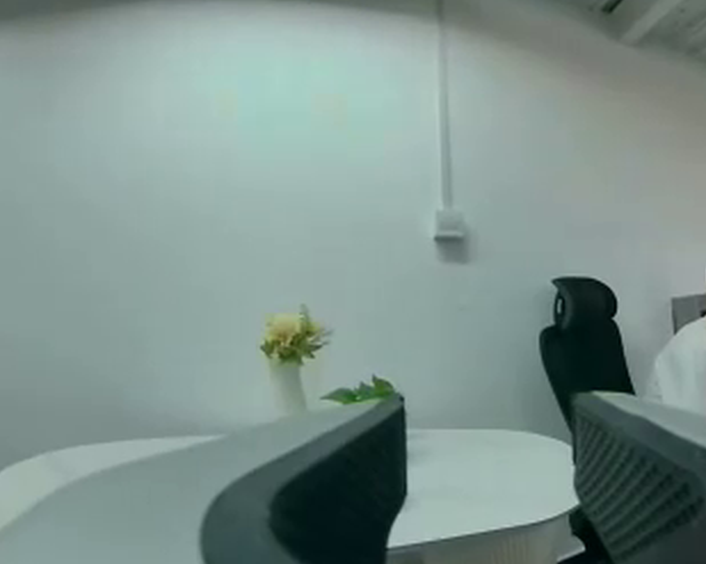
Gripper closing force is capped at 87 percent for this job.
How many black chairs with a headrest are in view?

Just one

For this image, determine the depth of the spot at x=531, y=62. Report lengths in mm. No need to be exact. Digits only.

1056

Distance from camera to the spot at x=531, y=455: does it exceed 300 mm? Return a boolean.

true

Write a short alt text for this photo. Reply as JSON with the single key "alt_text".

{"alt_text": "Wrist camera view of a white table with flowers and green leaves, a black office chair and a plain pale wall"}

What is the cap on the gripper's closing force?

The closing force is capped at 87 percent.

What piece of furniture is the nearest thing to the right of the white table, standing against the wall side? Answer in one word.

Chair

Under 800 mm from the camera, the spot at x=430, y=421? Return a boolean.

false

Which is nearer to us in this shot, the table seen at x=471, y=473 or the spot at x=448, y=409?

table seen at x=471, y=473

